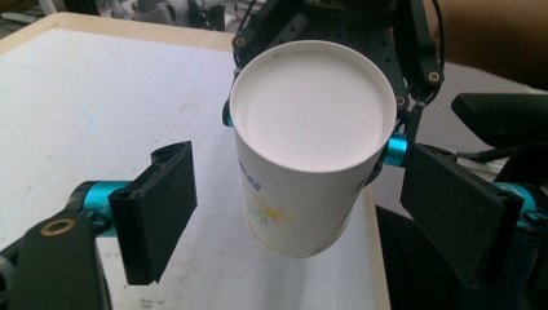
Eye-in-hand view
From the lens, the point at [447, 110] is about 50.3 in away.
In this image, the depth of the point at [471, 141] is roughly 50.1 in.
The segment joining the point at [524, 253] and the point at [157, 193] has a length of 3.6 in.
Along the camera's viewing axis, the point at [436, 168] is 3.4 in out.
The point at [157, 193] appears at a camera distance of 3.1 in.
The point at [5, 114] appears at a camera distance of 12.3 in.
Relative to the camera, the point at [524, 253] sits at a depth of 2.5 in.
